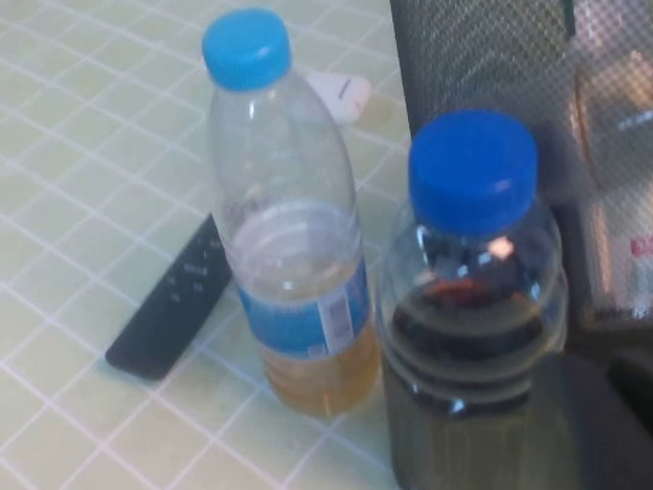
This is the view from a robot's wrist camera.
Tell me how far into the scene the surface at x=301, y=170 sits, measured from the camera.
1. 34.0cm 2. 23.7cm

1. 34.0cm

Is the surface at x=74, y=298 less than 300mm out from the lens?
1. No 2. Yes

1. No

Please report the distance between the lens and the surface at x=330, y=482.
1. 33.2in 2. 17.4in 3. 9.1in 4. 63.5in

2. 17.4in

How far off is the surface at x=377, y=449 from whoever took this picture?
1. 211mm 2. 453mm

2. 453mm

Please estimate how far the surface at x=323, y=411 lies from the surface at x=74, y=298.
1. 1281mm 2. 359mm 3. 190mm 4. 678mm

3. 190mm

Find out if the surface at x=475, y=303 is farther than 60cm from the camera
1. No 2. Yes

1. No

